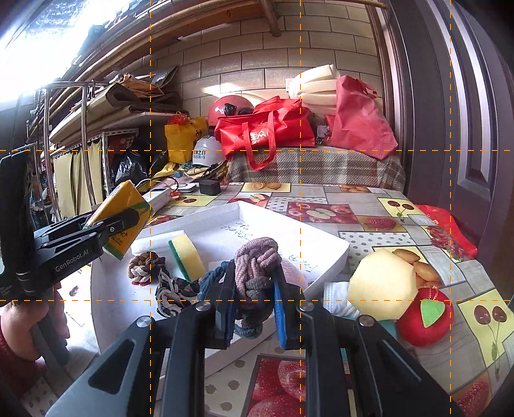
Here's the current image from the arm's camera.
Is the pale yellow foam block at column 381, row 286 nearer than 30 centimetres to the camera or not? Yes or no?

Yes.

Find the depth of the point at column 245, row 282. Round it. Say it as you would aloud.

Ten centimetres.

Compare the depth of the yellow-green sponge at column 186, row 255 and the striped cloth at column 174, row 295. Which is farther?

The yellow-green sponge.

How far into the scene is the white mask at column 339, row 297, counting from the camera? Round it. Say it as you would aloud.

Seventeen centimetres.

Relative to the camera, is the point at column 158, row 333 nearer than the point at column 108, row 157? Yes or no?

Yes.

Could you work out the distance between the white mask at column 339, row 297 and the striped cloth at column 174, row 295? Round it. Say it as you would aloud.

Sixteen centimetres.

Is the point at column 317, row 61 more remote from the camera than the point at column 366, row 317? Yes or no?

Yes.

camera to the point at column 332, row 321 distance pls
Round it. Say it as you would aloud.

Seven centimetres.

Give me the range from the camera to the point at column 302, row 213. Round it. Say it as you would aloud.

Forty-four centimetres.

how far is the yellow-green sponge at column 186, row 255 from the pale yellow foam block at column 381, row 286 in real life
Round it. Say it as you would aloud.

Twenty-one centimetres.

